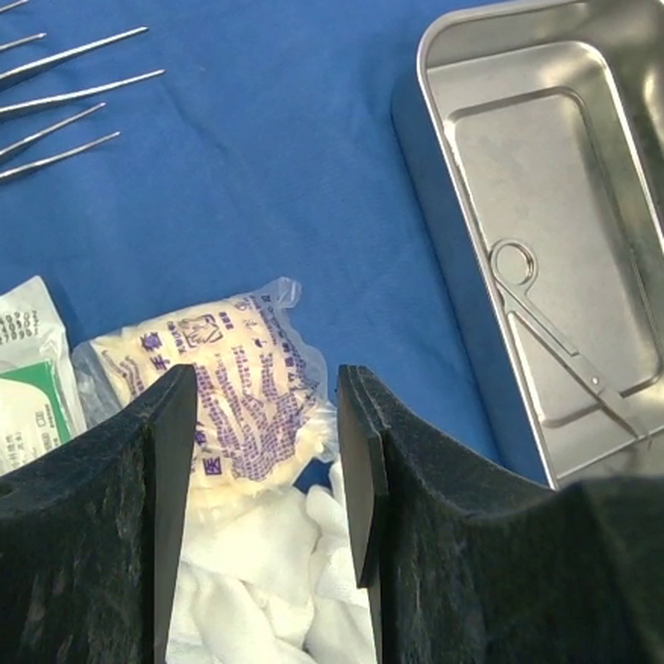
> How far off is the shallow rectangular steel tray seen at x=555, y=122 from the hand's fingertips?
roughly 26.1 cm
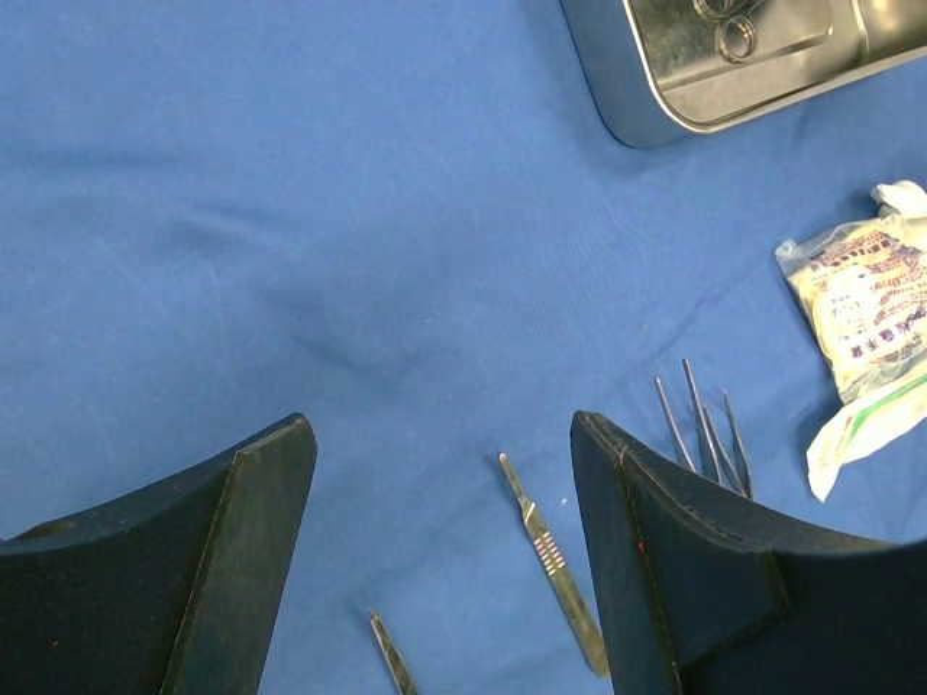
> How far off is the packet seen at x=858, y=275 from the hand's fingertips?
roughly 28.1 cm
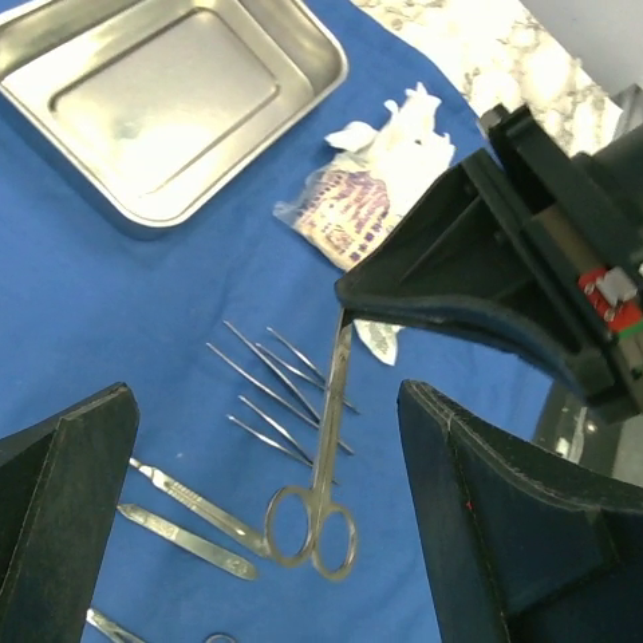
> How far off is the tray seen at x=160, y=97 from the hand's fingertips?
roughly 32.1 cm
